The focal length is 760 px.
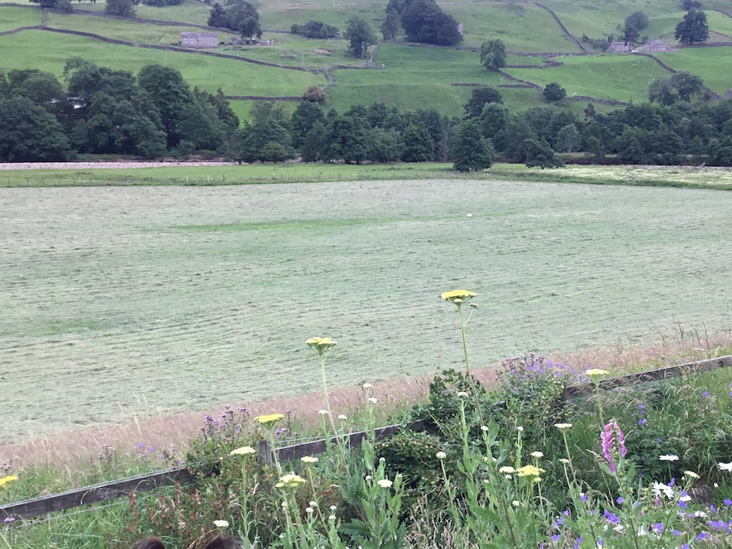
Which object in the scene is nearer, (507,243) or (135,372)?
(135,372)

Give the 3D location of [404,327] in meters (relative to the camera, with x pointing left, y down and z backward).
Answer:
(-0.94, 1.27, -18.30)

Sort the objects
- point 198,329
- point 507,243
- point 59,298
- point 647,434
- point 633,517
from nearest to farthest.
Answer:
1. point 633,517
2. point 647,434
3. point 198,329
4. point 59,298
5. point 507,243

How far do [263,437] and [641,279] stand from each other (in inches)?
761

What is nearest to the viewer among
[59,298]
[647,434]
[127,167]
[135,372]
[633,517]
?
[633,517]

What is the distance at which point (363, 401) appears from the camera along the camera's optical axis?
1062 centimetres

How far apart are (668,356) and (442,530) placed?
590 centimetres

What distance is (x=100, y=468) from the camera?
8.16 m

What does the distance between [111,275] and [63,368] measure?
11226mm

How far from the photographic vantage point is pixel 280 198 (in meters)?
53.2

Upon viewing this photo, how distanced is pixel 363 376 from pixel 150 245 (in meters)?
21.0

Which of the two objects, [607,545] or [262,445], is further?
[262,445]

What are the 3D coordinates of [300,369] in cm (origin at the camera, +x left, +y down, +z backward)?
(129, 188, -1513)

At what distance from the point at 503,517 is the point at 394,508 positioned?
55 centimetres

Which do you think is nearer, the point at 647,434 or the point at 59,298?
the point at 647,434

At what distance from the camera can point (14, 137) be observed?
79223 mm

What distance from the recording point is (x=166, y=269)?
27.7m

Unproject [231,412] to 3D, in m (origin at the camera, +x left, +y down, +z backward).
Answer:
(1.31, 1.35, -7.47)

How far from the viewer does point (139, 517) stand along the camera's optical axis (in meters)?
6.18

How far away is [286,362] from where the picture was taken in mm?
15577

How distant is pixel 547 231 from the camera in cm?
3590

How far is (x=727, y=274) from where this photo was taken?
77.6 ft

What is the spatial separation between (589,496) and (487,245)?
1067 inches
